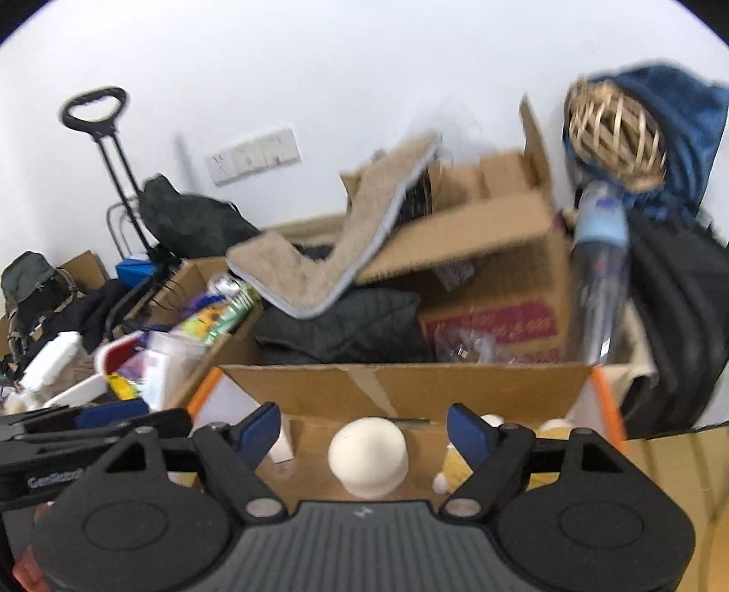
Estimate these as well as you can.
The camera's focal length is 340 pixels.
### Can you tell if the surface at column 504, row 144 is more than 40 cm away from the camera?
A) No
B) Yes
B

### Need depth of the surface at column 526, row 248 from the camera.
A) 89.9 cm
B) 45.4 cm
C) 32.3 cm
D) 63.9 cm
C

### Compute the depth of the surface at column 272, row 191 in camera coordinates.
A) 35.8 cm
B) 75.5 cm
B

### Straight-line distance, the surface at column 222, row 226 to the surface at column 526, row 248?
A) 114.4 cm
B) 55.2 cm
B

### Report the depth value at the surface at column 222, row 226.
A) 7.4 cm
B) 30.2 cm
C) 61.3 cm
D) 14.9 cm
C

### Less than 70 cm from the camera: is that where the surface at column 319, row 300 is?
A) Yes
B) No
A

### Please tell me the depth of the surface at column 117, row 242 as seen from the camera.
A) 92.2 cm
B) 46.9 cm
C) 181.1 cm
A

